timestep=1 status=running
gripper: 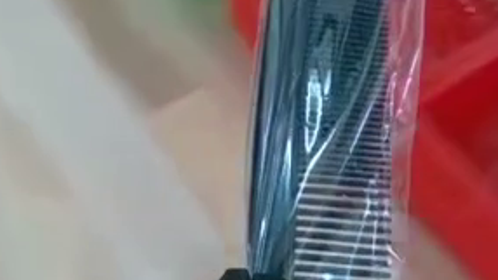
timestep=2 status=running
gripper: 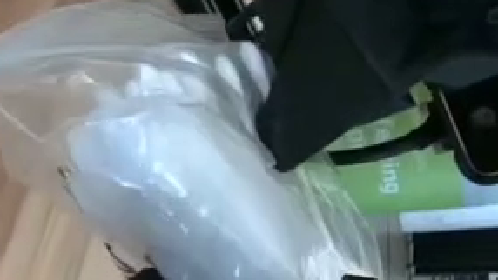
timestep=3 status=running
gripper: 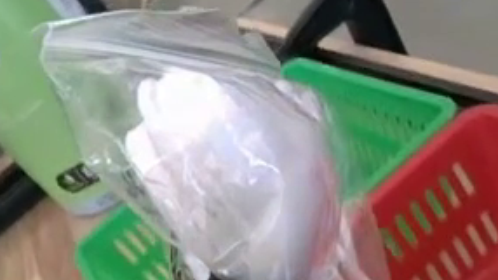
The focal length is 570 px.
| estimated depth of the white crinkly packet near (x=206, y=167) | 10 cm. |
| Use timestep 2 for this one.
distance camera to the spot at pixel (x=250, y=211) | 11 cm. |
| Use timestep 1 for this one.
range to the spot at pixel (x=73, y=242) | 22 cm. |
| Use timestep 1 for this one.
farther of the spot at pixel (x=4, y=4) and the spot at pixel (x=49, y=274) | The spot at pixel (x=4, y=4). |
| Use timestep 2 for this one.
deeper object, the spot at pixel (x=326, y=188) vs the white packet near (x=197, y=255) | The spot at pixel (x=326, y=188). |
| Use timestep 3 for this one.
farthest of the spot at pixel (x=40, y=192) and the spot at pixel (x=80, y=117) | The spot at pixel (x=40, y=192). |
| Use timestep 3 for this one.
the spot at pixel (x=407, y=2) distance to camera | 220 cm. |
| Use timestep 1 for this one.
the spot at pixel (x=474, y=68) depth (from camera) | 23 cm. |
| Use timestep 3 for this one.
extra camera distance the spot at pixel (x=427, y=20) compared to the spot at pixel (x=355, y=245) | 193 cm. |
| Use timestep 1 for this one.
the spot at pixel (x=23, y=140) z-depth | 24 cm. |
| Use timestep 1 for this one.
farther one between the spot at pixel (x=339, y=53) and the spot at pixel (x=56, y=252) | The spot at pixel (x=56, y=252). |
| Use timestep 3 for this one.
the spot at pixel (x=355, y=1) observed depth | 39 cm. |
